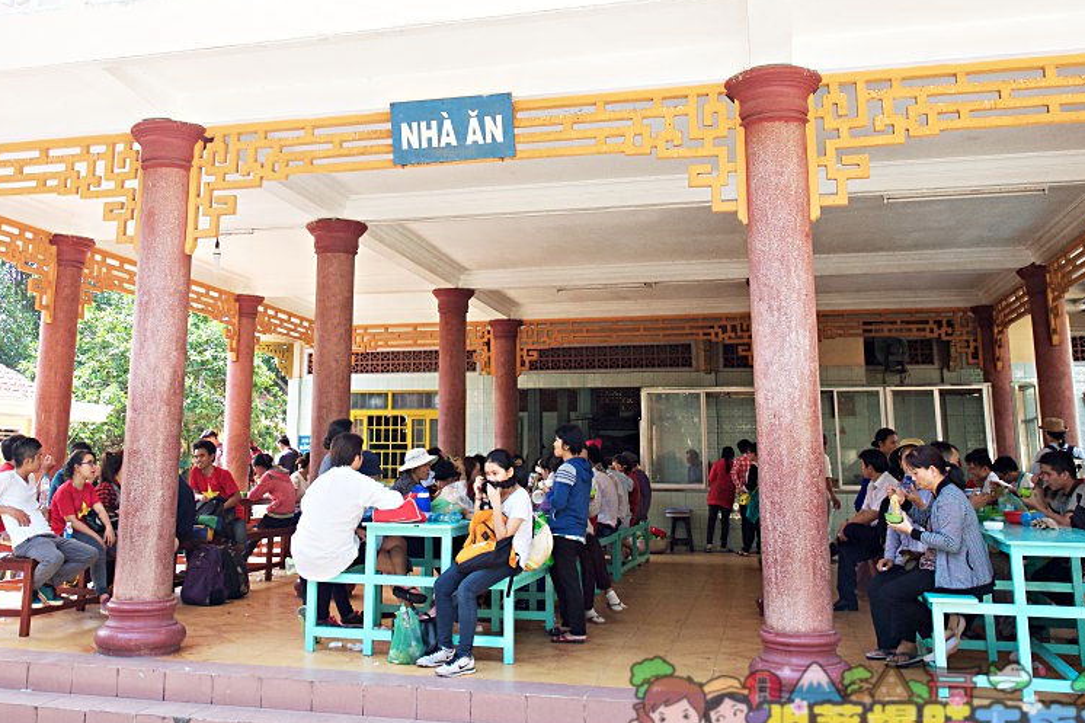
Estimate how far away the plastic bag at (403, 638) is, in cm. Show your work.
Edges: (407, 605), (397, 665)
Physical size ≈ 32.1 cm
Size in pixels = √((407 - 397)² + (665 - 605)²) = 61 px
Focal length ≈ 990 px
Depth = focal length · physical size / size in pixels = 990 · 32.1 / 61 = 521.0 cm
